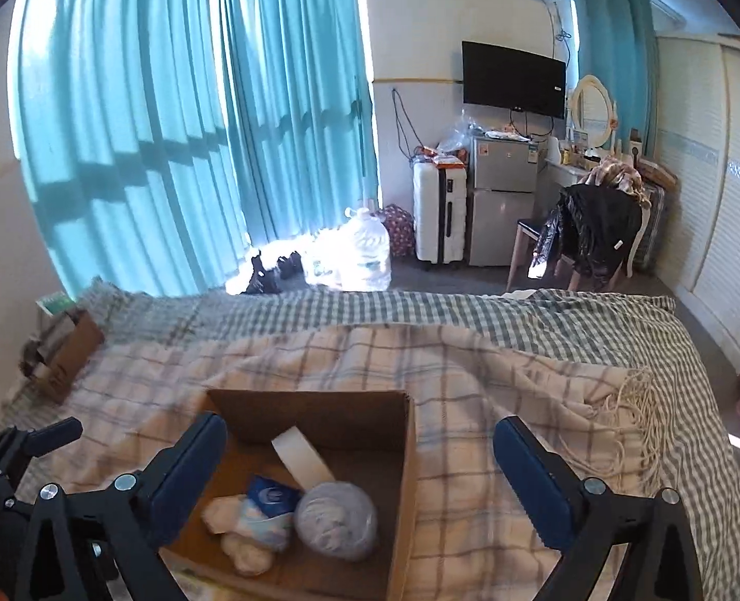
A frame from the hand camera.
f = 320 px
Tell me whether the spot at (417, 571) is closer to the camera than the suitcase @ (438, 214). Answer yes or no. Yes
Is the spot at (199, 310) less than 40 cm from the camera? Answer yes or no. No
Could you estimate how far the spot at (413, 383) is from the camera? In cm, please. 38.1
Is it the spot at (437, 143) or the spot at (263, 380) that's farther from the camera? spot at (437, 143)
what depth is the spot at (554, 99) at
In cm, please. 153.1
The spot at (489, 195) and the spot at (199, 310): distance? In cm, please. 161.0
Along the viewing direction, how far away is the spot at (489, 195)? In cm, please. 166.3
